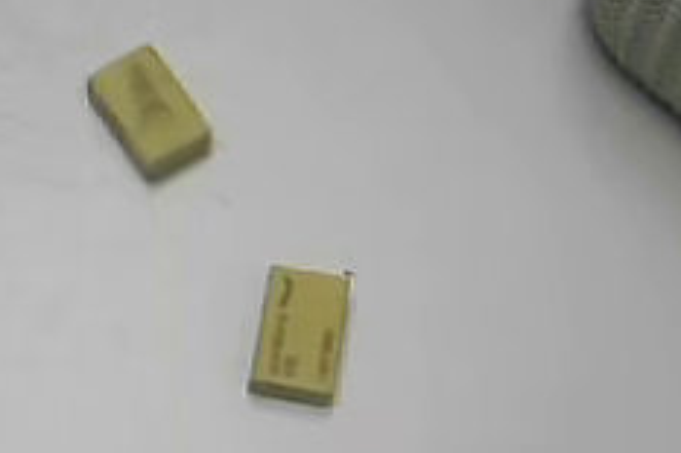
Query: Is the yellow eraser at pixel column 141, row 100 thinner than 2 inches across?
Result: Yep
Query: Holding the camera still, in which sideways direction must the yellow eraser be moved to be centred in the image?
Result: Right
